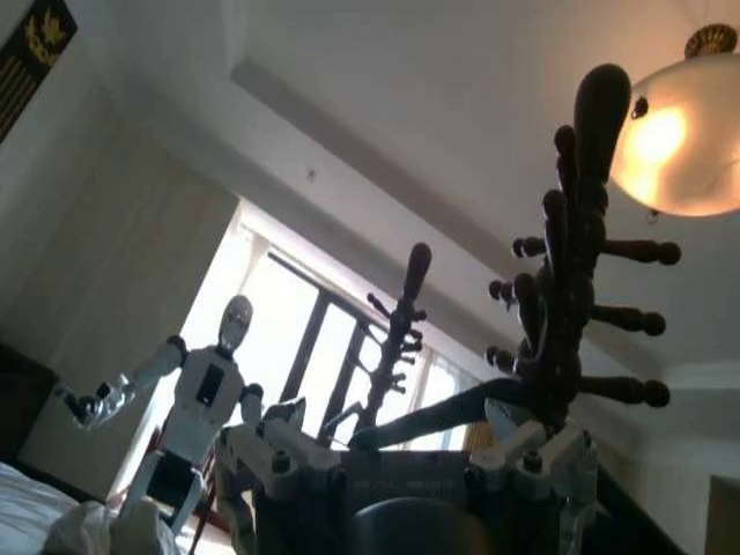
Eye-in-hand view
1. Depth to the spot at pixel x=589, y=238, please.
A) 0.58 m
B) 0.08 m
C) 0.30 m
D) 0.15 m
A
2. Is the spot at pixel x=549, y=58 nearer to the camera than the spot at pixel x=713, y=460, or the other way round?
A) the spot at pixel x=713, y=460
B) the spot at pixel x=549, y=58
B
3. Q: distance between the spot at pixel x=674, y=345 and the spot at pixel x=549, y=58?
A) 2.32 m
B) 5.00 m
A
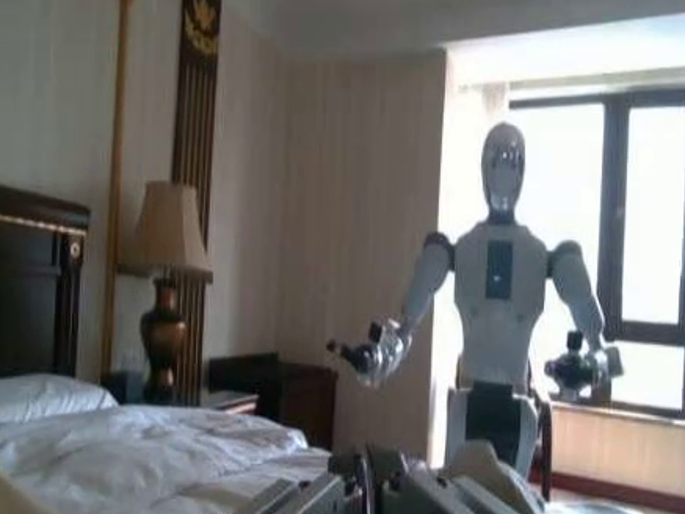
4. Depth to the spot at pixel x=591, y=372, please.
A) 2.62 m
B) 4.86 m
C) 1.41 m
C
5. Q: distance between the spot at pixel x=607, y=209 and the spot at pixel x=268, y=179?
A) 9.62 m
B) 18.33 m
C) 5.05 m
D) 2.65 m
D
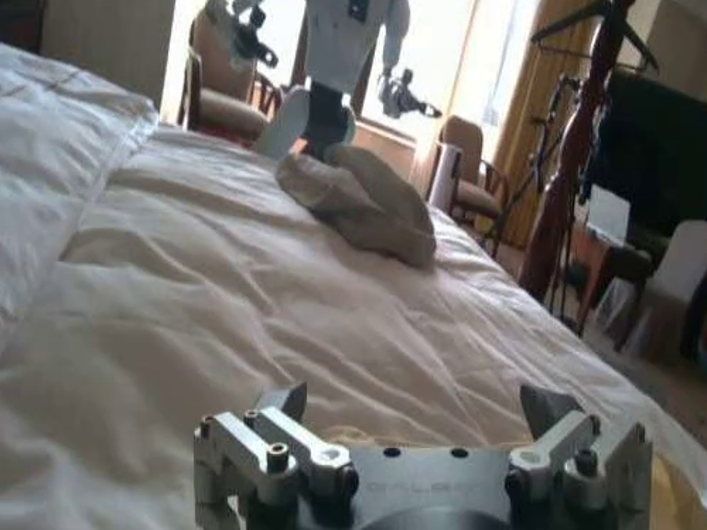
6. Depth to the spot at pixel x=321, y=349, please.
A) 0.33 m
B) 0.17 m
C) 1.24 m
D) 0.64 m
D
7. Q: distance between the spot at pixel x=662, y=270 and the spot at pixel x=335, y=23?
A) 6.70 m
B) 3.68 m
B
